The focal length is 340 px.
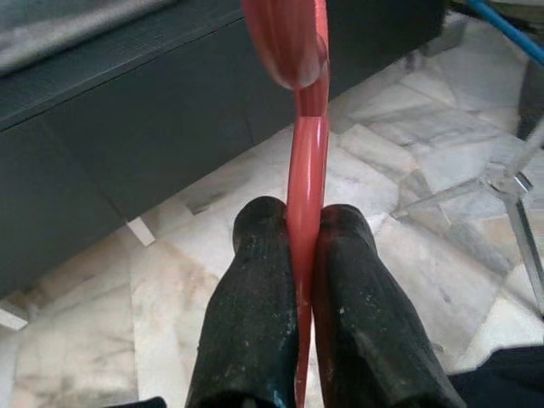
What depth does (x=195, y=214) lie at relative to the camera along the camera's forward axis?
0.964m

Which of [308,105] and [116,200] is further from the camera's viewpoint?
[116,200]

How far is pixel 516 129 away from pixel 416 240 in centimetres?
46.9

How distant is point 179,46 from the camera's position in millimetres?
574

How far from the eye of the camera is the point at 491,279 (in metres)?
0.769

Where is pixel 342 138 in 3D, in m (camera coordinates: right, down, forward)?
(0.215, -0.215, 1.071)

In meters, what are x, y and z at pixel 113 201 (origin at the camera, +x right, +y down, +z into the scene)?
(-0.327, -0.014, 0.688)

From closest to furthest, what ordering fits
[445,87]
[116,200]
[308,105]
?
[308,105] < [116,200] < [445,87]

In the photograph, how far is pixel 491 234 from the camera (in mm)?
829

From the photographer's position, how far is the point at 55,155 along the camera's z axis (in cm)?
56.5

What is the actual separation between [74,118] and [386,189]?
0.751 meters

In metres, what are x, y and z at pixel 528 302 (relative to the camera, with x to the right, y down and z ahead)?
(0.544, 0.202, 0.729)

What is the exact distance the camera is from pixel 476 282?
30.30 inches

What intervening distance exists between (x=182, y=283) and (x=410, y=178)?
674mm

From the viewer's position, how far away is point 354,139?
1.062 meters

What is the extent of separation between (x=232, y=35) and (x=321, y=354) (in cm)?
65.7

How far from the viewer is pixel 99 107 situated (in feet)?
1.835

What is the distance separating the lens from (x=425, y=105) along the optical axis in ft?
3.646

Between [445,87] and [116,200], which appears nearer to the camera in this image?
[116,200]

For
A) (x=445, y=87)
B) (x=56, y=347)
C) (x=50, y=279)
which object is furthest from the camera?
(x=445, y=87)

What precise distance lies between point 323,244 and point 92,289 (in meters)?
0.951

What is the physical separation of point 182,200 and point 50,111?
1.644ft

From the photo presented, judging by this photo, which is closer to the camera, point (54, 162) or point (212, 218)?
point (54, 162)
